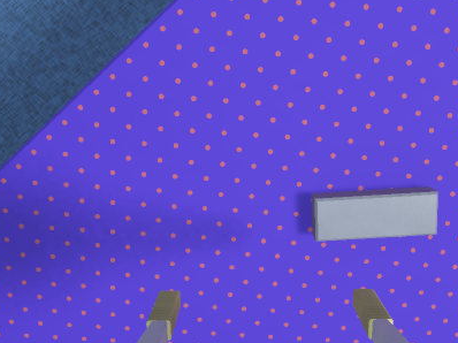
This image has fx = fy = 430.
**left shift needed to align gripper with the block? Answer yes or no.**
No.

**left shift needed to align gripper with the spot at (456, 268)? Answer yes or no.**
No.

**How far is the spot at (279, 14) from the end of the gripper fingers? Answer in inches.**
Approx. 5.7 inches.

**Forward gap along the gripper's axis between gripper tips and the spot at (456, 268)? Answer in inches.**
Approx. 3.1 inches.

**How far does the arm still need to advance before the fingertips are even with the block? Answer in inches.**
Approx. 2.6 inches.

